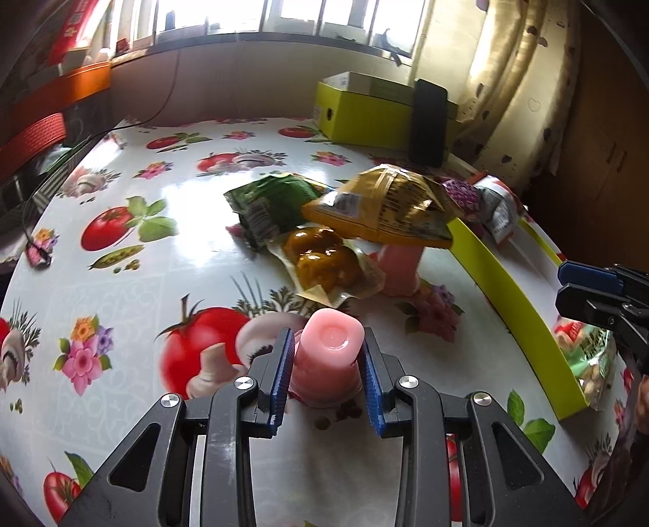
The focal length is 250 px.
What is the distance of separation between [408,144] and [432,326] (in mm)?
387

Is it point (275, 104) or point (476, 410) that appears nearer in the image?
point (476, 410)

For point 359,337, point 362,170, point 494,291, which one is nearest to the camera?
point 359,337

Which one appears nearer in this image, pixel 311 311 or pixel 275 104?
pixel 311 311

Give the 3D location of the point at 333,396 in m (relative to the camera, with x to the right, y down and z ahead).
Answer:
(0.005, 0.061, 0.112)

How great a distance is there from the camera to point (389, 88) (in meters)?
0.320

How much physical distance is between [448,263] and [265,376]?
19.0 centimetres

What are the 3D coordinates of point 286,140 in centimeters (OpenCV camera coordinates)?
(-6.0, -21.7, 36.5)

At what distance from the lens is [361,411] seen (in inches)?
4.56

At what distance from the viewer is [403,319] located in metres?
0.160

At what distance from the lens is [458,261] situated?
0.697 feet

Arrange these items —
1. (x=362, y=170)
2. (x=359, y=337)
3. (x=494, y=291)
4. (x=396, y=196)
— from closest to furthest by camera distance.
(x=359, y=337) → (x=396, y=196) → (x=494, y=291) → (x=362, y=170)

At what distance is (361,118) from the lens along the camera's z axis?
358 mm

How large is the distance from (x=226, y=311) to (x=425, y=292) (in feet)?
0.466

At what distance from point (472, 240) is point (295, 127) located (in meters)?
0.397

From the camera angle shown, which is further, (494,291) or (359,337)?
(494,291)

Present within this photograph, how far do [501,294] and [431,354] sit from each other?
9.0 centimetres

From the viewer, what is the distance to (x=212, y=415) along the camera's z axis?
0.061 meters

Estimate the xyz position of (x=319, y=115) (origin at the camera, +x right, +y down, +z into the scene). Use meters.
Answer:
(-0.005, -0.310, 0.423)

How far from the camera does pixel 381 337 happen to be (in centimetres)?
14.8

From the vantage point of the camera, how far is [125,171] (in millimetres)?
248

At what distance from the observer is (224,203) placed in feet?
0.716

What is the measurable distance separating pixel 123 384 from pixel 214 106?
0.634 metres
